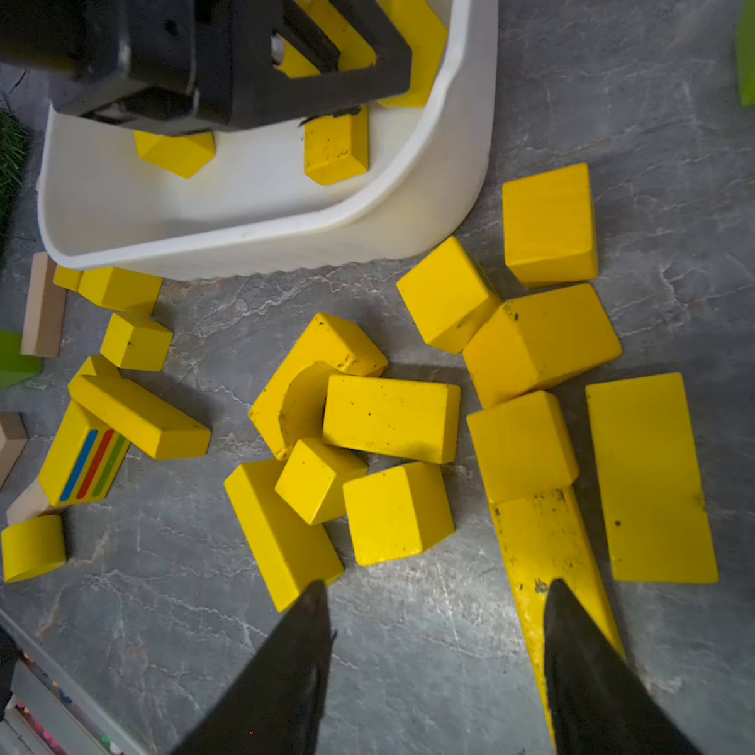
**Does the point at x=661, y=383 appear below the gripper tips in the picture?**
no

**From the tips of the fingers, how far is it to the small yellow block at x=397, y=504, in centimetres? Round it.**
6 cm

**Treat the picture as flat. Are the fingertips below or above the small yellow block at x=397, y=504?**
below

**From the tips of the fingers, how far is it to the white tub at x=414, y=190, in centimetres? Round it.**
12 cm

